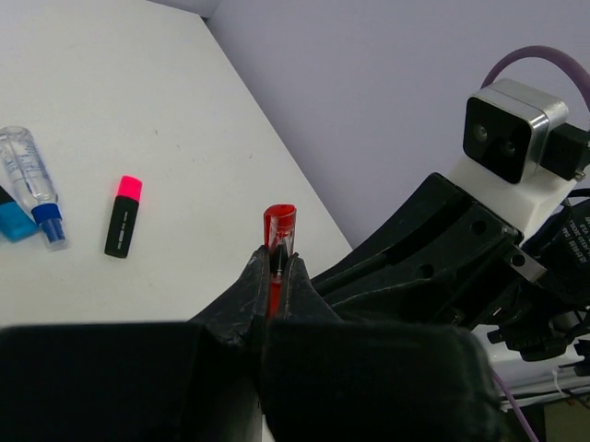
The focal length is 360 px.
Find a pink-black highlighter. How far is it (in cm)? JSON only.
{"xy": [125, 206], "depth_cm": 41.7}
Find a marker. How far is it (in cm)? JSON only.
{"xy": [279, 216], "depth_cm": 13.0}
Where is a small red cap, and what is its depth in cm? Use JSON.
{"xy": [130, 186], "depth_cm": 43.4}
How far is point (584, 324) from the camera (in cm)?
27.1
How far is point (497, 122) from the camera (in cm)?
18.0
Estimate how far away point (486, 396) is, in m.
0.030
